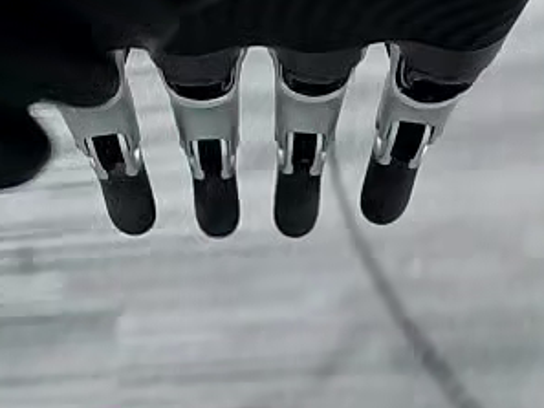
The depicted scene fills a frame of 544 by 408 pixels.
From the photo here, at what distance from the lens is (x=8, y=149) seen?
0.08 metres

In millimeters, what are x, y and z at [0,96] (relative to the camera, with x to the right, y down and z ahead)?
(-34, -13, 78)

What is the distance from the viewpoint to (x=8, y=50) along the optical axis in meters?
0.07

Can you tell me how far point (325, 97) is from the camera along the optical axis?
0.472 feet

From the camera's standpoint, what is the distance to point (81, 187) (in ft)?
2.00

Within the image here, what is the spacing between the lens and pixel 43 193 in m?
0.61

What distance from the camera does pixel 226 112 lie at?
155 mm

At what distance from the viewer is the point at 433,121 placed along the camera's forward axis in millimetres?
146

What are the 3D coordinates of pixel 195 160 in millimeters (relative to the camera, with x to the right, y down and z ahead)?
(-22, -12, 173)

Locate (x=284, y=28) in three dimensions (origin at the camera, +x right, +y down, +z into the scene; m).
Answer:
(0.002, -0.025, 0.093)

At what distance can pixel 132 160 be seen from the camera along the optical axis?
7.14 inches

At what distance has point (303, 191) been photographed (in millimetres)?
170
